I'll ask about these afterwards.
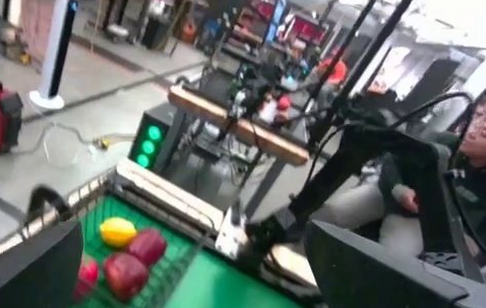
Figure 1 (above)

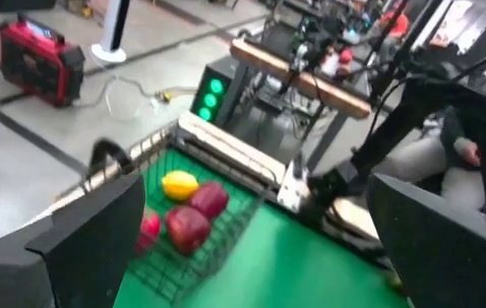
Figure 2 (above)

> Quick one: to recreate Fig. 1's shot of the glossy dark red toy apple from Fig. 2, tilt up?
yes
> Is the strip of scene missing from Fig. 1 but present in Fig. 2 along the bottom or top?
bottom
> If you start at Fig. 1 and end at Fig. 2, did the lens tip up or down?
down
